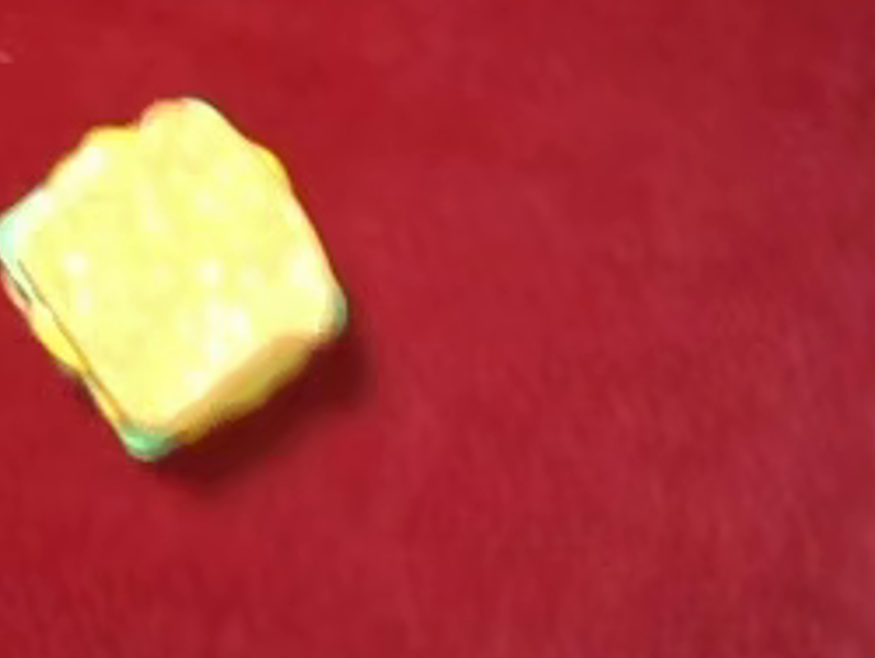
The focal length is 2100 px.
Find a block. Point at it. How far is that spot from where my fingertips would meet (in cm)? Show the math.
Where the fingertips would meet: pixel (229, 617), depth ≈ 12.0 cm
Block: pixel (166, 264), depth ≈ 39.9 cm
Forward = object depth - fingertip depth = 39.9 - 12.0 = 27.9 cm
Right of the fingertips ≈ -0.1 cm
Down from the fingertips ≈ 0.5 cm
Distance = √(forward² + right² + down²) = √(27.9² + (-0.1)² + 0.5²) = 27.9 cm
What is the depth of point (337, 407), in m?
0.425
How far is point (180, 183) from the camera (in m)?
0.404
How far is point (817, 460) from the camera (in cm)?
43.6
